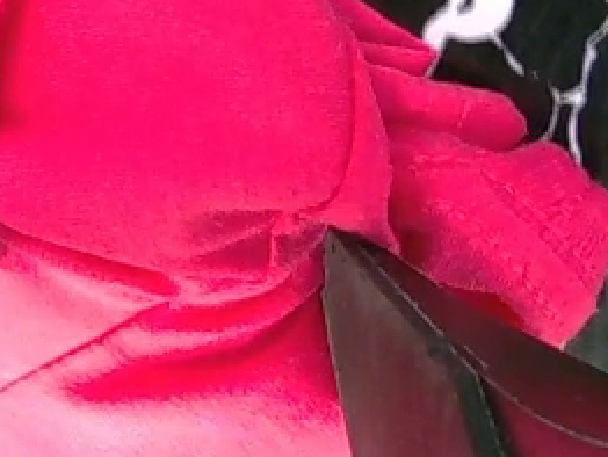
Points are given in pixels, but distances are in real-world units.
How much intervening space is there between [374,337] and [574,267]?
0.142 ft

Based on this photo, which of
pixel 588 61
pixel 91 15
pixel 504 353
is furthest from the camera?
pixel 588 61

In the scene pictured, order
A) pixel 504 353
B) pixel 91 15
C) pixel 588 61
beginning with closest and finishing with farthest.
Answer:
1. pixel 504 353
2. pixel 91 15
3. pixel 588 61

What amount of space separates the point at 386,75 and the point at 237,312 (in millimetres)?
43

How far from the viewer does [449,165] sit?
0.466 ft

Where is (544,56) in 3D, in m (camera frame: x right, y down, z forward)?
(0.037, -0.027, 0.147)

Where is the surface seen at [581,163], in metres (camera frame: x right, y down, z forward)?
(0.044, -0.011, 0.155)

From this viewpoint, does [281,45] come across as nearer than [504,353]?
No

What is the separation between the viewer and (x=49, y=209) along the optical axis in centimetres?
12.9

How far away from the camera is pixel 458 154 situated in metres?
0.14

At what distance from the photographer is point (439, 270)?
0.14 m

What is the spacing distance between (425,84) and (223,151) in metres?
0.04

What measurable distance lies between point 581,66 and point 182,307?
7.2cm

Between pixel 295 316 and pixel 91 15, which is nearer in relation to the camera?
pixel 91 15

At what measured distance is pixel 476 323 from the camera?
0.10m

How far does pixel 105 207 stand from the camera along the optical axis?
129 mm

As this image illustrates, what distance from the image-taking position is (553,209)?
0.15m

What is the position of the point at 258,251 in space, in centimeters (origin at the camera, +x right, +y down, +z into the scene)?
(-0.7, 0.3, 13.6)

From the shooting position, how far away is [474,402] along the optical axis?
0.09 meters

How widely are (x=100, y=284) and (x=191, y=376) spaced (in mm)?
22

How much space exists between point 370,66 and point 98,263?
51 mm

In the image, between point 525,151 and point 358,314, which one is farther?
point 525,151

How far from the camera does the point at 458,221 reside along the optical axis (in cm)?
14.2
